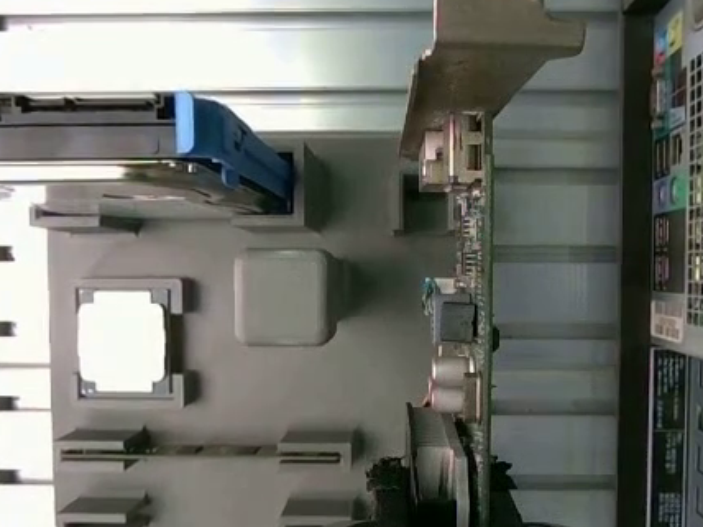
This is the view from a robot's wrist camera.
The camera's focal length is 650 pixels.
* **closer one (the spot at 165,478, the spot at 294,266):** The spot at 294,266.
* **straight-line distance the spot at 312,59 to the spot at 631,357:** 22.0 centimetres.
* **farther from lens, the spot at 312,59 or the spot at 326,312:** The spot at 312,59.
